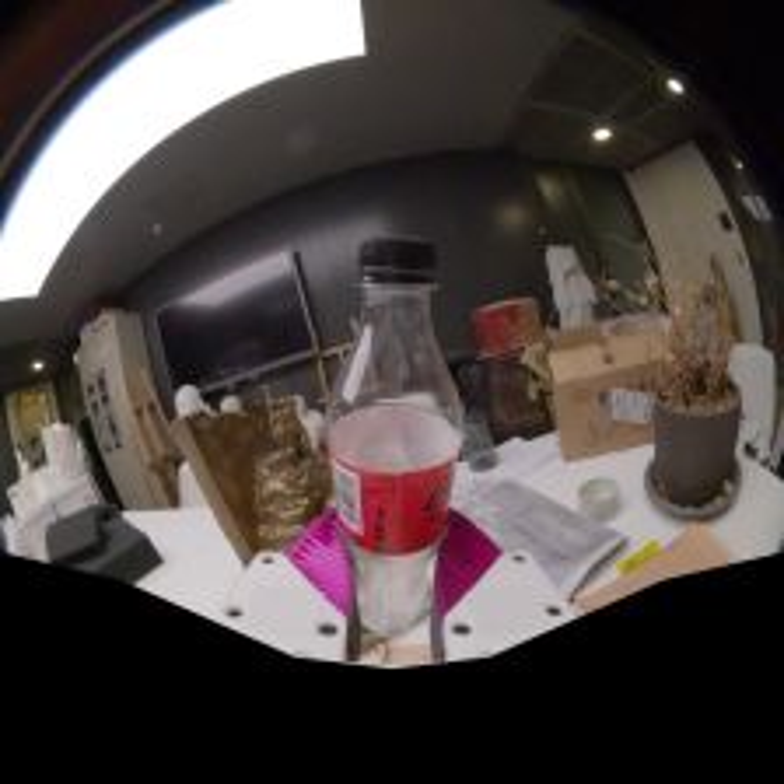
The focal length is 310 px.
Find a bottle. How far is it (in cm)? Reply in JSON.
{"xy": [393, 411], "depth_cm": 8.7}
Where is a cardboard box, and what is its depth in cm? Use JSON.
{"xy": [586, 376], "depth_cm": 60.4}
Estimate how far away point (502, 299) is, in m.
2.252
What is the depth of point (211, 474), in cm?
39.6
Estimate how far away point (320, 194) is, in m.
2.120
